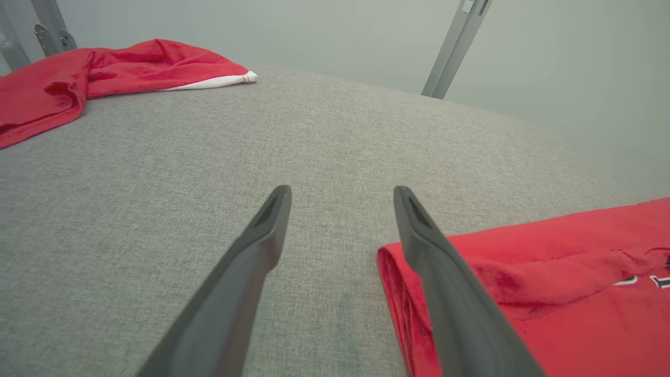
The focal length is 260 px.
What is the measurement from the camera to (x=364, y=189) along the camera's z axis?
0.21 metres

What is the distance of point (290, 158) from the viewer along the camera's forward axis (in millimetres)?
216

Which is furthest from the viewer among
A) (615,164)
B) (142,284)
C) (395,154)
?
(615,164)

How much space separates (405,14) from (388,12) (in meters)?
0.04

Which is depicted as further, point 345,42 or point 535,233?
point 345,42

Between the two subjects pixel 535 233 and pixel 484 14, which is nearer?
pixel 535 233

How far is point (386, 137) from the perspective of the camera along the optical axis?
0.27m

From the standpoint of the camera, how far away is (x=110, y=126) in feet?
0.69

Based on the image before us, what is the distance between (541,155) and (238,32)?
0.61 m

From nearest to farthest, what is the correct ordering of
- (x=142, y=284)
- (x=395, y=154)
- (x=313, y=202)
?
(x=142, y=284), (x=313, y=202), (x=395, y=154)

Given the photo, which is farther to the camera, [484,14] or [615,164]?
[484,14]

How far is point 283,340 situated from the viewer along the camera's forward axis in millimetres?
130

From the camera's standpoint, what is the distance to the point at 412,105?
0.33m

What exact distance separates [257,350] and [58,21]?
33.49 inches

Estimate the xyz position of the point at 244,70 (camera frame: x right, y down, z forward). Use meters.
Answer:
(-0.104, -0.128, 0.297)

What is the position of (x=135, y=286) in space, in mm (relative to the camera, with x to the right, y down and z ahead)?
(-105, 56, 133)

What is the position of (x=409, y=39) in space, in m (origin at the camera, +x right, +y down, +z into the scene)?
(0.179, -0.333, 0.596)

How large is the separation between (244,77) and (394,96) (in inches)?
7.54

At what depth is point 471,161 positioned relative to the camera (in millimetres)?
263

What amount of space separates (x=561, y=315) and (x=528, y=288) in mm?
32

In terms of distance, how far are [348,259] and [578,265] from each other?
6.79 inches

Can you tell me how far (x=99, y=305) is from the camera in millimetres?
124

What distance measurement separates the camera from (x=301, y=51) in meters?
0.60
